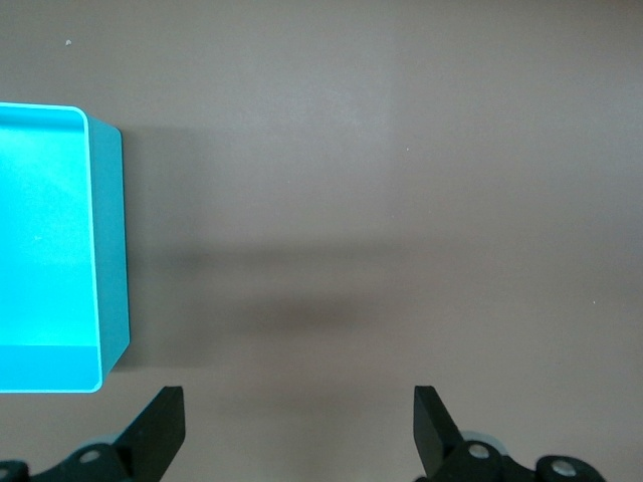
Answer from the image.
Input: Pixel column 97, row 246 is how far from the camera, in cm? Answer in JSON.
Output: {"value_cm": 43.4}
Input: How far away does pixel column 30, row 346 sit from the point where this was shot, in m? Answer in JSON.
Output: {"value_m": 0.544}
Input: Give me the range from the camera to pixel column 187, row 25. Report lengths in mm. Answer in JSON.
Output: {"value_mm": 480}
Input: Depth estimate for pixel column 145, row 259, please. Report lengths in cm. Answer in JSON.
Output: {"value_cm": 53.1}
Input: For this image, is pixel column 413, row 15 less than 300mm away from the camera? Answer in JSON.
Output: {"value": false}
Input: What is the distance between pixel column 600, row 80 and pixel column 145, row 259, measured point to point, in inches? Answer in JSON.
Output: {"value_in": 26.3}
